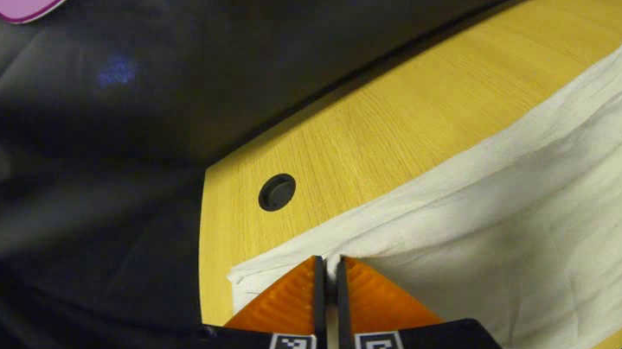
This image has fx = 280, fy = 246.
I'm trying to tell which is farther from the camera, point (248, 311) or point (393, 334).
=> point (248, 311)
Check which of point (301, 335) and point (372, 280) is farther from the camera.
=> point (372, 280)
